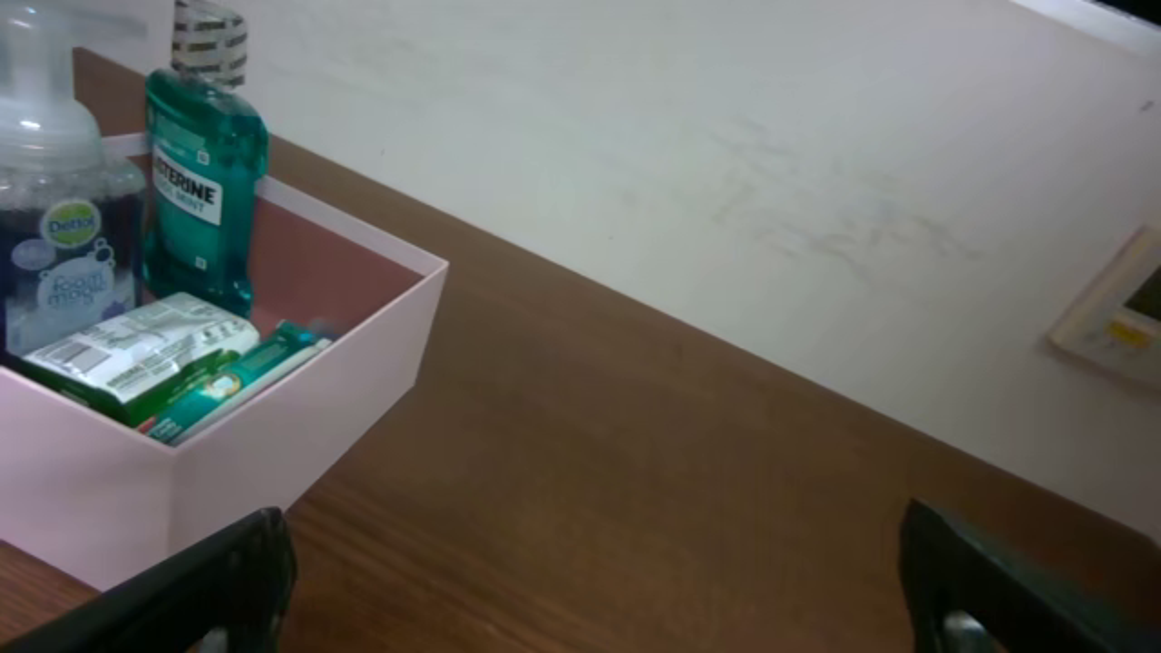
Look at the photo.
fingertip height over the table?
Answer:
6.8 inches
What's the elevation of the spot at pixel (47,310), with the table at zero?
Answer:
1.6 inches
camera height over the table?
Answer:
9.6 inches
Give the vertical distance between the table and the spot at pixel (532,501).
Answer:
0.0 inches
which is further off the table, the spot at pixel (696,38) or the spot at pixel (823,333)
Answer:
The spot at pixel (696,38)
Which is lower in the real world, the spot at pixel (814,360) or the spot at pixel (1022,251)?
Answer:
The spot at pixel (814,360)
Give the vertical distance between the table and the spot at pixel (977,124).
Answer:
11.0 inches
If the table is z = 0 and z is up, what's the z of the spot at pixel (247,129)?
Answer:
5.1 inches
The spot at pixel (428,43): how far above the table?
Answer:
6.2 inches
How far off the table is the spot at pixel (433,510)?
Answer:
0.0 inches
